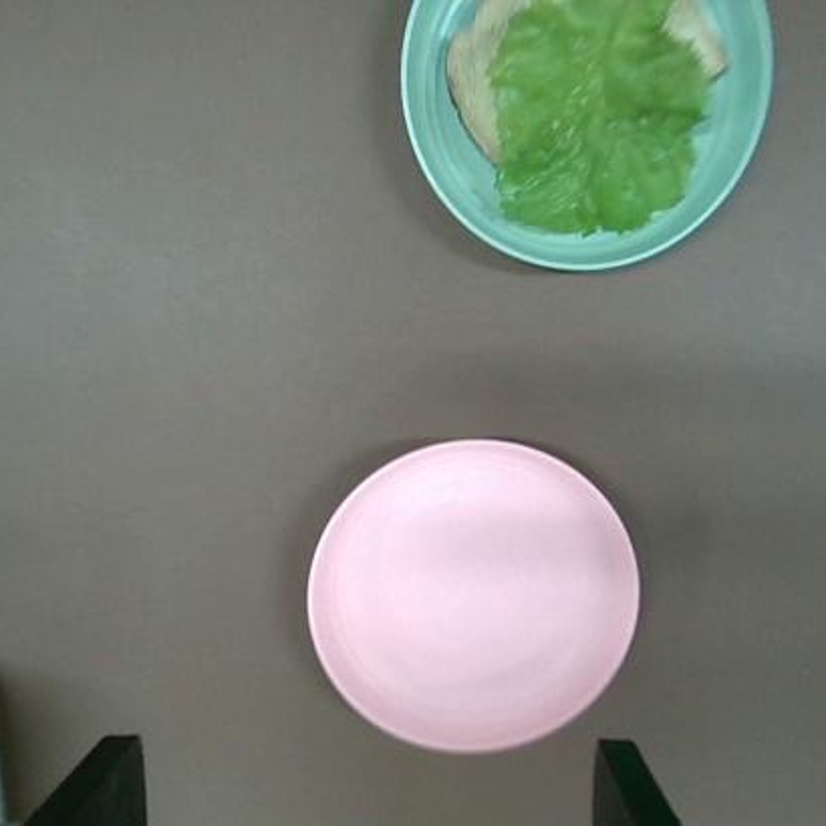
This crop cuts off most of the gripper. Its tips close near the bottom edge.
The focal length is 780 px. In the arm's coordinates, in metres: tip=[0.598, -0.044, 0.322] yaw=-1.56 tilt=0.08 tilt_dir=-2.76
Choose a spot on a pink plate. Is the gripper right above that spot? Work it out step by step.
Pink plate: pixel (476, 575)
Where the gripper would land: (385, 512)
Offset right in the picture ~ 0.055 m
Offset up in the picture ~ -0.042 m
Picture right, in the arm's axes = (cos(yaw), sin(yaw)) = (cos(-1.56), sin(-1.56)) = (0.011, -1.000)
Picture up, in the arm's axes = (-sin(yaw), cos(yaw)) = (1.000, 0.011)
Move = offset right * picture right + offset up * picture up = 0.055 * (0.011, -1.000) + (-0.042) * (1.000, 0.011) = (-0.041, -0.055) m
New position = tip + move = (0.598, -0.044) + (-0.041, -0.055) = (0.557, -0.099) m
Distance to move = sqrt((-0.041)**2 + (-0.055)**2) = 0.069 m
Lined up (within 0.02 m)? 0.069 >= 0.02, so no
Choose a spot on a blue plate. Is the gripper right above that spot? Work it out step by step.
Blue plate: pixel (458, 170)
Where the gripper would land: (385, 512)
Offset right in the picture ~ 0.045 m
Offset up in the picture ~ 0.196 m
Picture right, in the arm's axes = (cos(yaw), sin(yaw)) = (cos(-1.56), sin(-1.56)) = (0.011, -1.000)
Picture up, in the arm's axes = (-sin(yaw), cos(yaw)) = (1.000, 0.011)
Move = offset right * picture right + offset up * picture up = 0.045 * (0.011, -1.000) + 0.196 * (1.000, 0.011) = (0.196, -0.043) m
New position = tip + move = (0.598, -0.044) + (0.196, -0.043) = (0.794, -0.087) m
Distance to move = sqrt(0.196**2 + (-0.043)**2) = 0.201 m
Lined up (within 0.02 m)? 0.201 >= 0.02, so no
